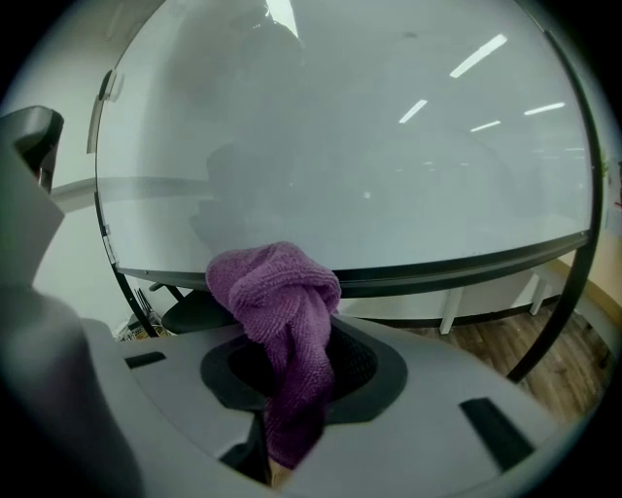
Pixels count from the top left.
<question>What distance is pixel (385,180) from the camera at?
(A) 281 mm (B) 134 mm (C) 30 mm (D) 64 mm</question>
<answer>A</answer>
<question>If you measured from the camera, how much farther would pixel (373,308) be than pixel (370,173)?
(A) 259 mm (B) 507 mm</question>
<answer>B</answer>
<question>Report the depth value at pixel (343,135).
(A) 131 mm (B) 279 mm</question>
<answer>B</answer>
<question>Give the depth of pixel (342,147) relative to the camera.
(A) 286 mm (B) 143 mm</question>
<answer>A</answer>
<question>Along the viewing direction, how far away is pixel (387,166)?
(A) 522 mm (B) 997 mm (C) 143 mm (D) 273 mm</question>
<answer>D</answer>
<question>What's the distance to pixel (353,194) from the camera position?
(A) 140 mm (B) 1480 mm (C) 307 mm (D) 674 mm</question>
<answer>C</answer>
